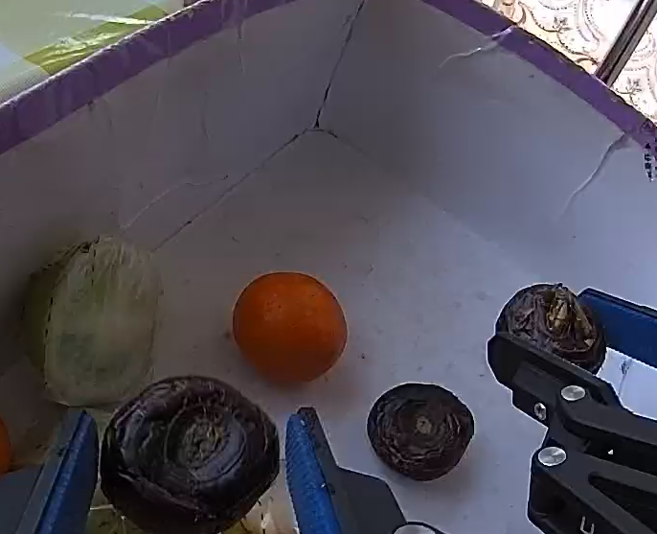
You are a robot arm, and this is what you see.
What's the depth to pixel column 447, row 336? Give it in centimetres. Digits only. 29
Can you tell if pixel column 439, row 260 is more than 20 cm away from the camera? yes
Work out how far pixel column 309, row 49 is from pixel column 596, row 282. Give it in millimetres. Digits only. 202
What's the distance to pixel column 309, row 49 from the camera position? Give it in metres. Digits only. 0.28
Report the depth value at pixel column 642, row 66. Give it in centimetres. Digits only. 151
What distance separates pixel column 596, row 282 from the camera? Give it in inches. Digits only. 12
